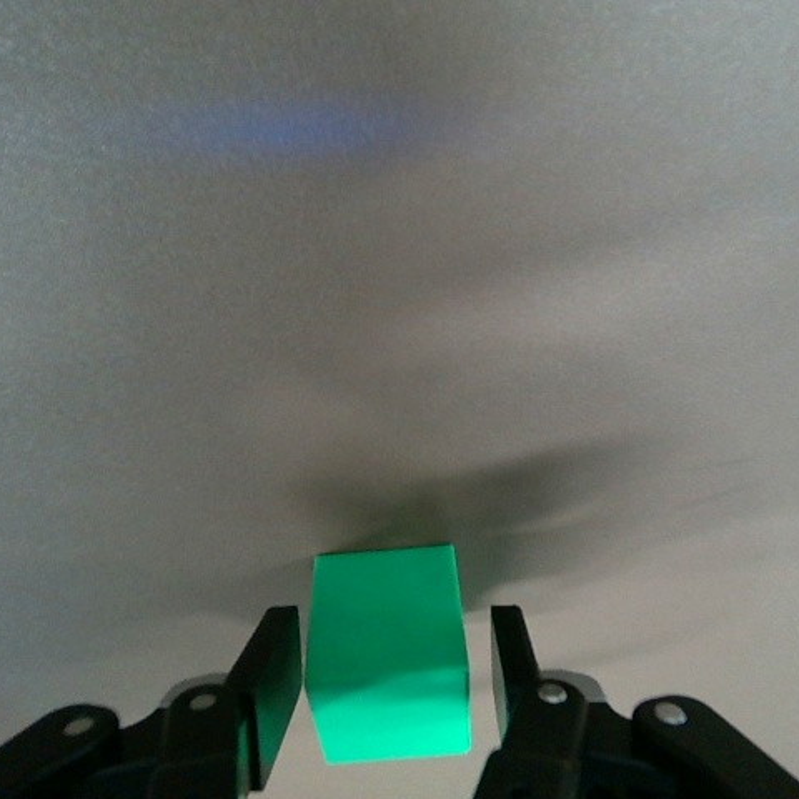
The physical width of the green cube comes out to 3.5 centimetres.
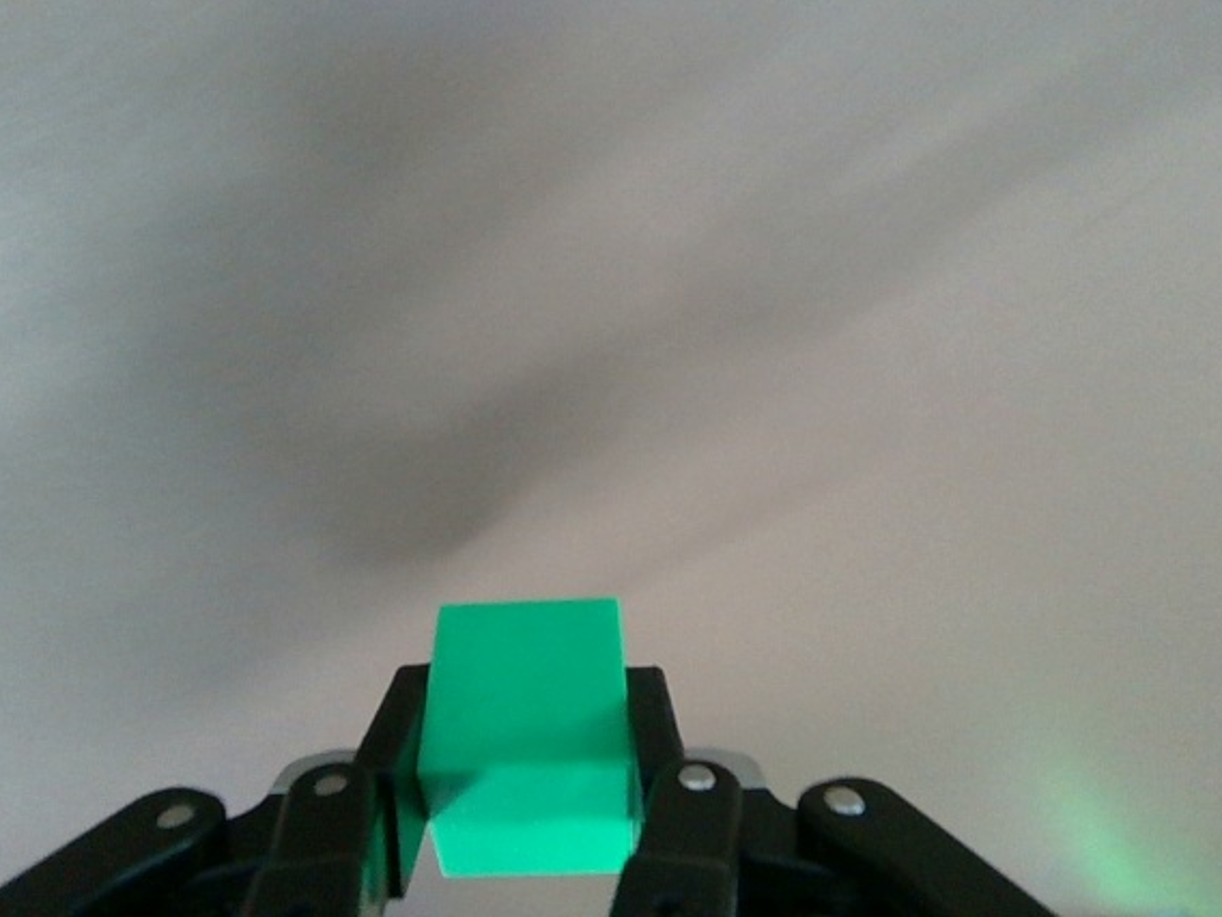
The physical width of the small bright green solid cube comes out to 3.4 centimetres.
